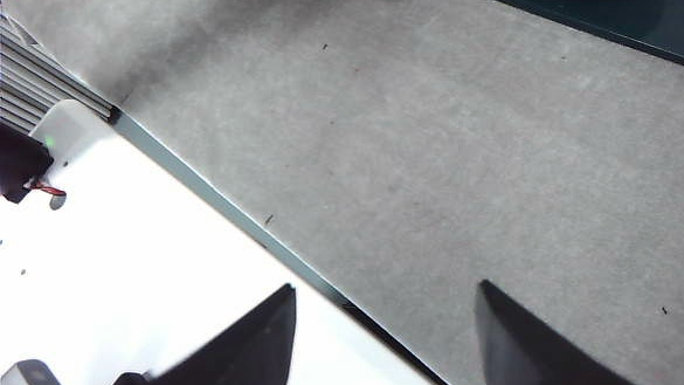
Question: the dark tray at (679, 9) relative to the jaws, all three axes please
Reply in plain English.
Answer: Estimate: 198 mm to the right, 45 mm up and 266 mm forward.

